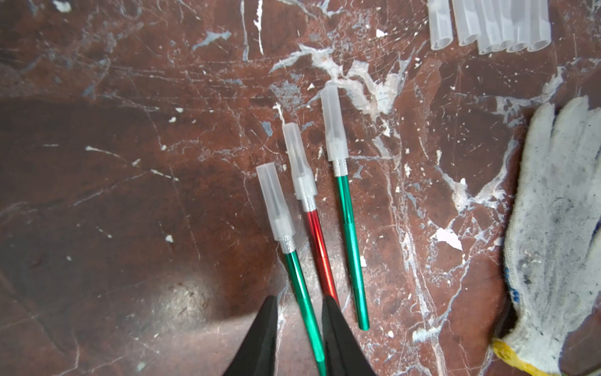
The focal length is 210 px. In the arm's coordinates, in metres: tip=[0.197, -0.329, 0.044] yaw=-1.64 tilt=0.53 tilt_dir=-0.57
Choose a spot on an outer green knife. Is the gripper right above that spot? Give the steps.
Outer green knife: at (294, 270)
Going straight down, the gripper lands at: (283, 275)
Offset right in the picture ≈ 0.005 m
Offset up in the picture ≈ 0.005 m
Picture right, in the arm's axes = (cos(yaw), sin(yaw)) = (cos(-1.64), sin(-1.64)) = (-0.069, -0.998)
Picture up, in the arm's axes = (-sin(yaw), cos(yaw)) = (0.998, -0.069)
Move = offset right * picture right + offset up * picture up = 0.005 * (-0.069, -0.998) + 0.005 * (0.998, -0.069) = (0.005, -0.005) m
Goal = tip + move = (0.197, -0.329) + (0.005, -0.005) = (0.202, -0.334) m
Length of the move = sqrt(0.005^2 + (-0.005)^2) = 0.007 m
Lined up (within 0.02 m)? 0.007 < 0.02, so yes
